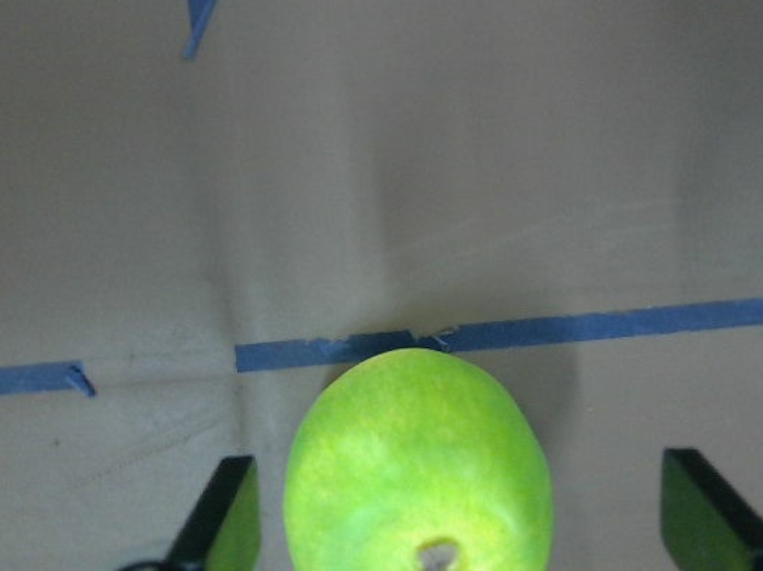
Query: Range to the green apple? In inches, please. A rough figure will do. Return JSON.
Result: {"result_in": 7}
